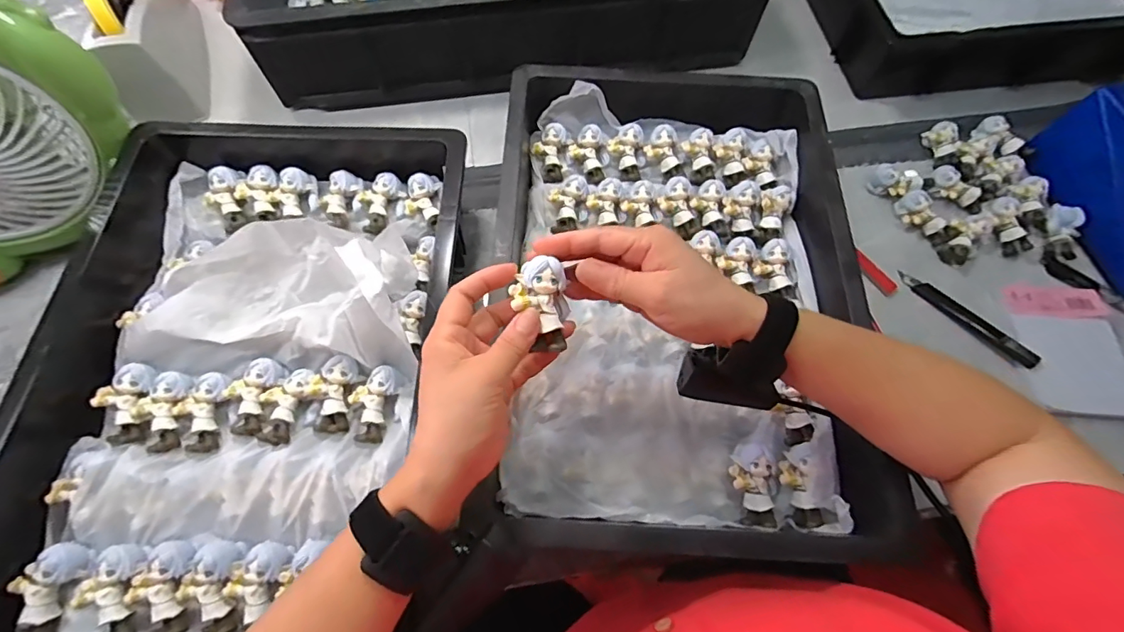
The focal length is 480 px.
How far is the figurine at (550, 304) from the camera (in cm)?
31.9
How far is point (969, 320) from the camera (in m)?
0.472
